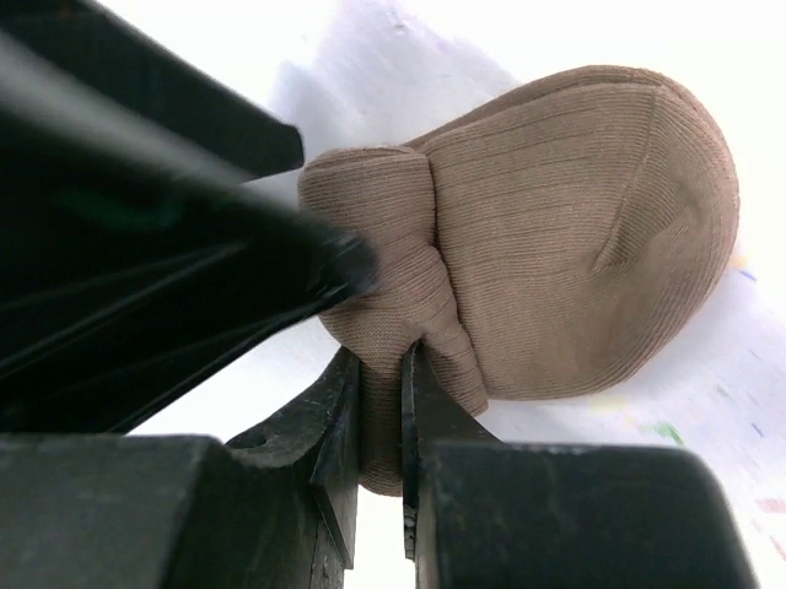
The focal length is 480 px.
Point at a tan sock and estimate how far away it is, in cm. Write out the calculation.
Location: (577, 233)
Edges: (331, 334), (738, 194)
Span in the image = √((738 − 331)² + (334 − 194)²) = 430 px
Actual span ≈ 10.2 cm
Depth = focal length × actual span ÷ span in the image = 480 × 10.2 ÷ 430 = 11.4 cm
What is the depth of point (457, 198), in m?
0.137
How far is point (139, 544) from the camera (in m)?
0.030
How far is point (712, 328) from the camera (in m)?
0.125
